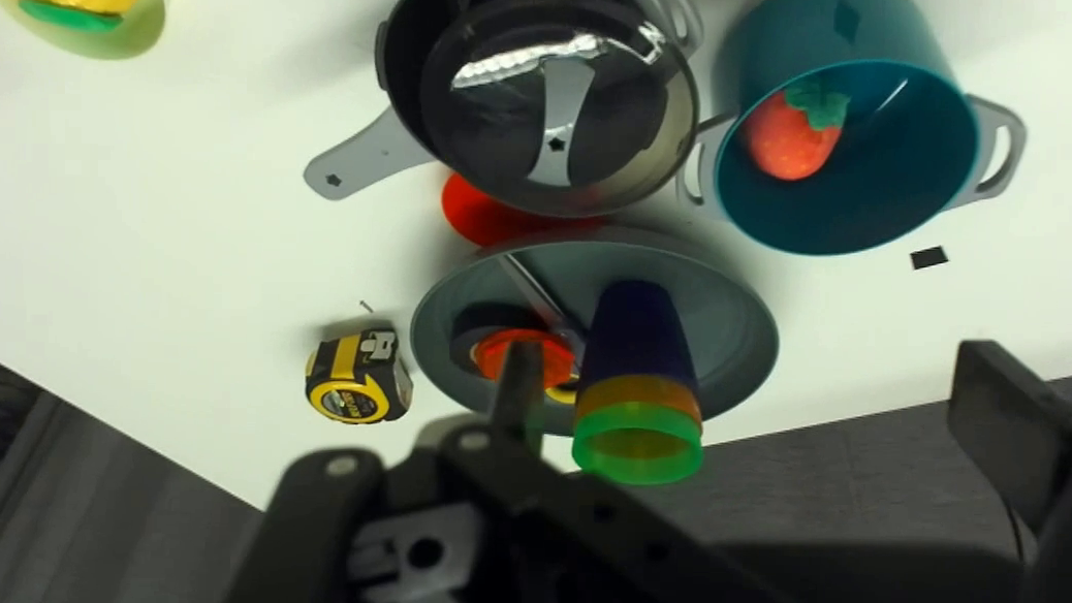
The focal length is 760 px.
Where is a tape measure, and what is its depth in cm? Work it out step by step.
Position in the image: (359, 376)
Edges: (307, 395), (404, 367)
Size in the image = √((404 − 307)² + (395 − 367)²) = 101 px
True size ≈ 7.3 cm
Depth = focal length × true size / size in the image = 760 × 7.3 / 101 = 54.9 cm
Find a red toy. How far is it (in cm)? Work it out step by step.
Position in the image: (788, 140)
Edges: (769, 175), (816, 81)
Size in the image = √((816 − 769)² + (175 − 81)²) = 105 px
True size ≈ 4.9 cm
Depth = focal length × true size / size in the image = 760 × 4.9 / 105 = 35.5 cm
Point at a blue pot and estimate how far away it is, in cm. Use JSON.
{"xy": [842, 31], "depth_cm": 31.2}
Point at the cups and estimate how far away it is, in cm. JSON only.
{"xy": [639, 346], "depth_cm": 45.8}
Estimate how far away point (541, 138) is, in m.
0.31
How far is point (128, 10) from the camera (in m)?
0.33
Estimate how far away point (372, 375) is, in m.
0.55
